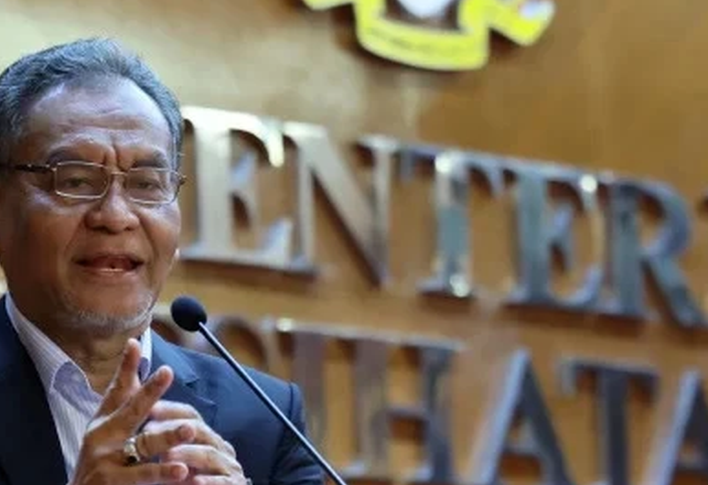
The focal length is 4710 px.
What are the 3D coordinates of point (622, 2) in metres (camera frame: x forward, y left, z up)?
(10.77, -0.61, 0.55)

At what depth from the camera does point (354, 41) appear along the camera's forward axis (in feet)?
32.7

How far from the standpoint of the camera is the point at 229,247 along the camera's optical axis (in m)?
9.32

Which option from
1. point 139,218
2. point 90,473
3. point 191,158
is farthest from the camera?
point 191,158

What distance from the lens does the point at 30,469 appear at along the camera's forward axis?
16.4ft

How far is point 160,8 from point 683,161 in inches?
71.0

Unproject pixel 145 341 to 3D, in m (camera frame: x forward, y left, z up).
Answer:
(5.28, 0.23, -0.11)

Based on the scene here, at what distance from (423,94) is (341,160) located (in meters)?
0.44

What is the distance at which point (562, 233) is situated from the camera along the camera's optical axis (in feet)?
34.1

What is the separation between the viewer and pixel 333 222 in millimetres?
9699

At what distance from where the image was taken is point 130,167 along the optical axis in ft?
17.1

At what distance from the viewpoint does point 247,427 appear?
5.28 m

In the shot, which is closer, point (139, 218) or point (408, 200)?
point (139, 218)

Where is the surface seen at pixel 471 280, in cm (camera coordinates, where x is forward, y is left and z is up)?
(1008, -25, -8)

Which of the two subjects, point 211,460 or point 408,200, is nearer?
point 211,460

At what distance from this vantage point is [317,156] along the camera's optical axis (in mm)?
9654

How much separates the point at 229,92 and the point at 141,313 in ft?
14.3

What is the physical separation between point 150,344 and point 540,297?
4955mm

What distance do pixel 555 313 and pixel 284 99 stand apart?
0.96 meters

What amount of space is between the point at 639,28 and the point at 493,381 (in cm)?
114

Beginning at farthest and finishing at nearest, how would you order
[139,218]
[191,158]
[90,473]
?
[191,158], [139,218], [90,473]

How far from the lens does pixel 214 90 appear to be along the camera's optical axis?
9524 millimetres

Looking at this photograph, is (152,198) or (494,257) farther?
(494,257)
